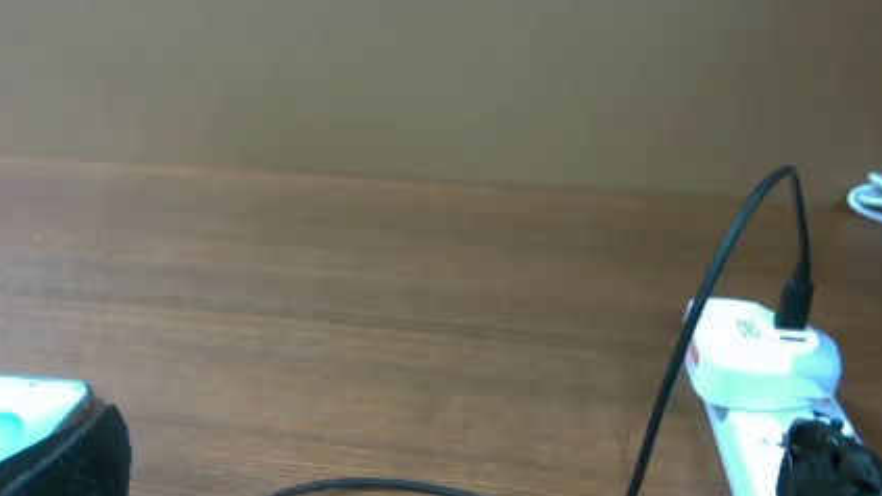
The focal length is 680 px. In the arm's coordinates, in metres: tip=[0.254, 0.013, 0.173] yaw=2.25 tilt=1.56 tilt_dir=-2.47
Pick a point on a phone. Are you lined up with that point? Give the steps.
Phone: pixel (7, 411)
Spot straight below the gripper: below the picture
Gap right in the picture ≈ -0.224 m
Gap up in the picture ≈ 0.194 m
Picture right, in the arm's axes = (cos(yaw), sin(yaw)) = (cos(2.25), sin(2.25)) = (-0.628, 0.778)
Picture up, in the arm's axes = (-sin(yaw), cos(yaw)) = (-0.778, -0.628)
Move = gap right * picture right + gap up * picture up = -0.224 * (-0.628, 0.778) + 0.194 * (-0.778, -0.628) = (-0.010, -0.296) m
New position = tip + move = (0.254, 0.013) + (-0.010, -0.296) = (0.244, -0.283) m
Distance to move = sqrt((-0.010)^2 + (-0.296)^2) = 0.296 m
Lined up (within 0.02 m)? 0.296 >= 0.02, so no
